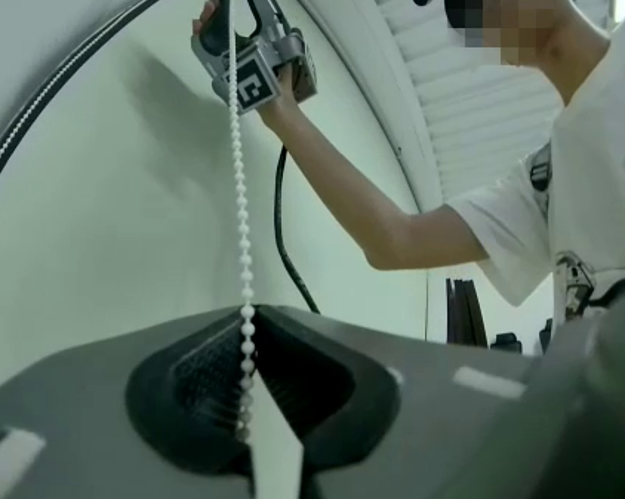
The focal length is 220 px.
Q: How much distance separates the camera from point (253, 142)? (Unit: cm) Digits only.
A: 33.6
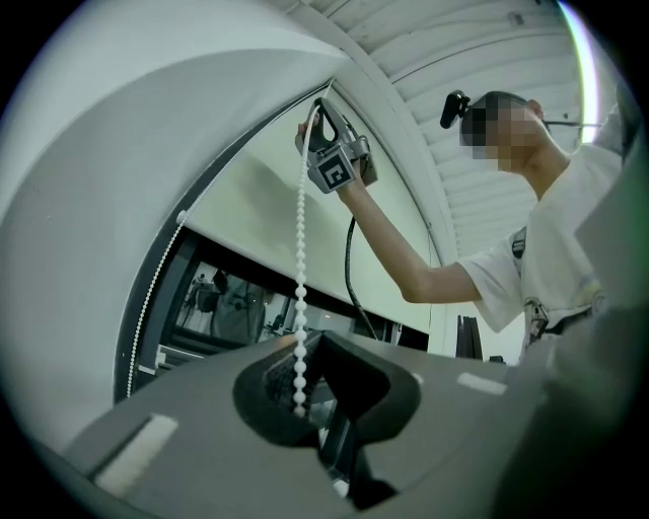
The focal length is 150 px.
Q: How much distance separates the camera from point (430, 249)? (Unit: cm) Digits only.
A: 139.8
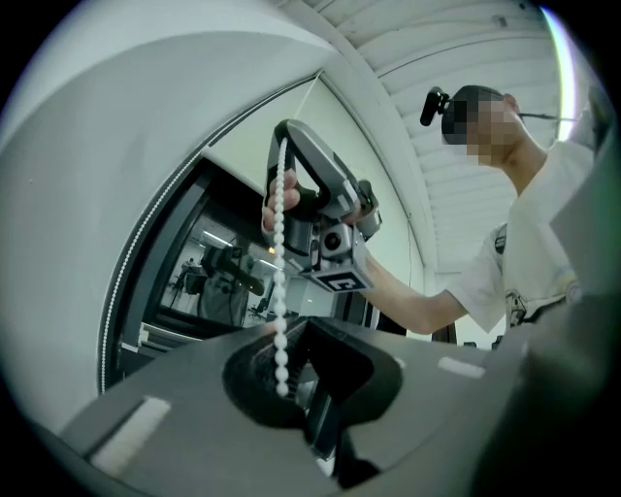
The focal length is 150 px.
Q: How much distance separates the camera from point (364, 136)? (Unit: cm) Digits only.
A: 89.9
